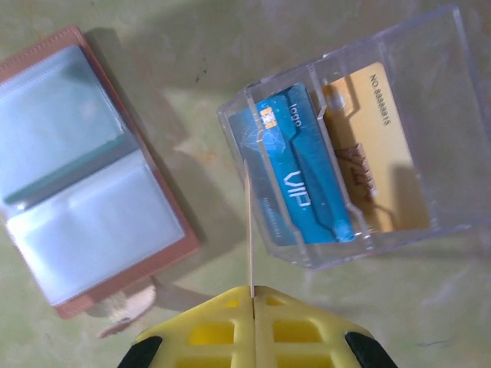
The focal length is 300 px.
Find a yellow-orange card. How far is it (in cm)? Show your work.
Location: (365, 130)
Edges: (349, 76), (396, 230)
Apparent span = sqrt((396 - 349)^2 + (230 - 76)^2) = 161 px
Real span ≈ 8.4 cm
Depth = focal length * real span / apparent span = 300 * 8.4 / 161 = 15.7 cm
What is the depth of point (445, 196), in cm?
20.6
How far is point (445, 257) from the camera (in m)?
0.21
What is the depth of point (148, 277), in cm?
19.7
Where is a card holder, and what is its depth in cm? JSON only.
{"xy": [96, 221], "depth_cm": 18.4}
